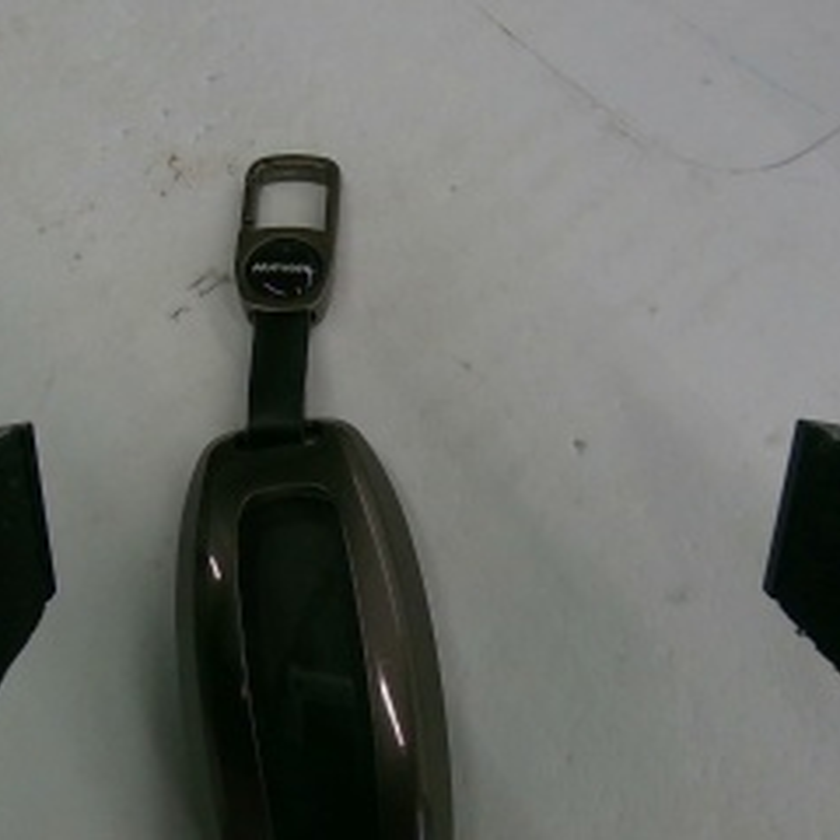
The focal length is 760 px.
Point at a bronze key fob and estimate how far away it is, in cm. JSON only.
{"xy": [313, 691], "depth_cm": 11.2}
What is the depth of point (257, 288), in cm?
14.9
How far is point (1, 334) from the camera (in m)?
0.156
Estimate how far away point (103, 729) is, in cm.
12.9
